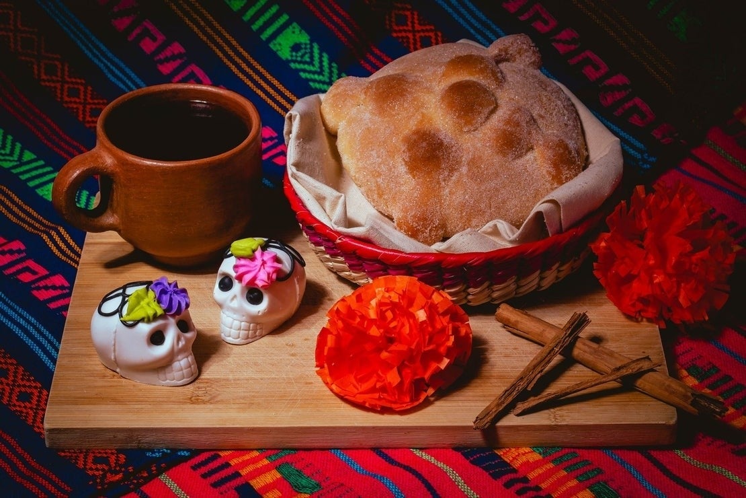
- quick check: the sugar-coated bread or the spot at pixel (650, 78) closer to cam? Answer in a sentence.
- The sugar-coated bread is the nearer one.
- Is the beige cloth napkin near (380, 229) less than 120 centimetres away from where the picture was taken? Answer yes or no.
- Yes.
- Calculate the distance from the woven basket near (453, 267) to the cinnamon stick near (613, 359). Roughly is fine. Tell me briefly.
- Best guess: 11 centimetres.
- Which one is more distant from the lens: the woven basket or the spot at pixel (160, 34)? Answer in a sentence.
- The spot at pixel (160, 34), it's more distant.
